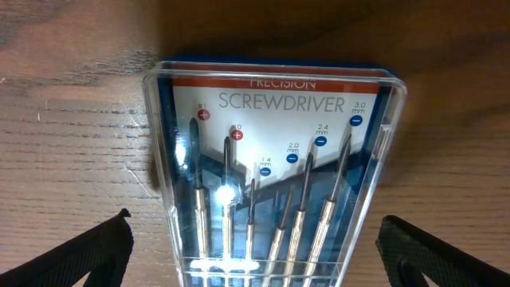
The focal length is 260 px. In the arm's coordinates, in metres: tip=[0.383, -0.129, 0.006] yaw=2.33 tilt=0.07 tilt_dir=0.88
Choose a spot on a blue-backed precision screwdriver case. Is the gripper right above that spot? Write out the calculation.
Blue-backed precision screwdriver case: pixel (271, 160)
Going straight down, the gripper lands at: (252, 213)
Error right in the image ≈ 0.006 m
Error up in the image ≈ 0.024 m
Image right, in the arm's axes = (cos(yaw), sin(yaw)) = (cos(2.33), sin(2.33)) = (-0.688, 0.725)
Image up, in the arm's axes = (-sin(yaw), cos(yaw)) = (-0.725, -0.688)
Move = error right · image right + error up · image up = 0.006 · (-0.688, 0.725) + 0.024 · (-0.725, -0.688) = (-0.022, -0.012) m
New position = tip + move = (0.383, -0.129) + (-0.022, -0.012) = (0.361, -0.141) m
Distance to move = √((-0.022)² + (-0.012)²) = 0.025 m
Lined up (within 0.02 m)? 0.025 ≥ 0.02, so no
